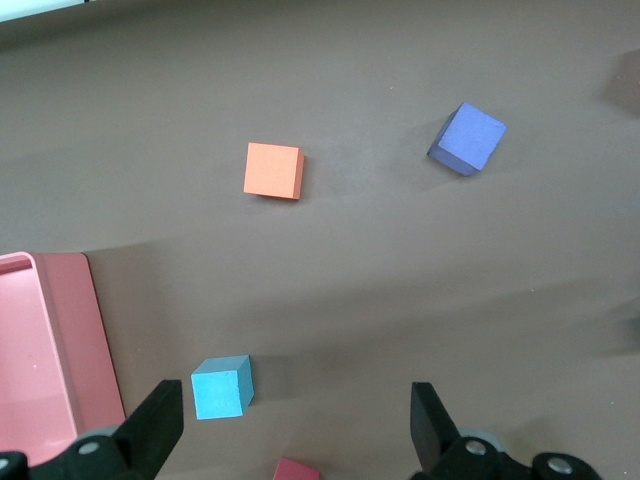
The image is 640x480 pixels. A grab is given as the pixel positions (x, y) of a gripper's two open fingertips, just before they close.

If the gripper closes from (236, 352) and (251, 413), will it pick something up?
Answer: Yes

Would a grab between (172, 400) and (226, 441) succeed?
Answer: No

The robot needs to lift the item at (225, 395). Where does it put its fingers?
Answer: [[196, 365], [252, 404]]

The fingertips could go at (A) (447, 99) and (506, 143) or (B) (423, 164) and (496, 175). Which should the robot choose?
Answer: A

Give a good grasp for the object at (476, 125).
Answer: [[435, 124], [492, 157]]

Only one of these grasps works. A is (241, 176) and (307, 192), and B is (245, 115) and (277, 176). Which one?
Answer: A

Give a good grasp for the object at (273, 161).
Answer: [[243, 169], [307, 177]]

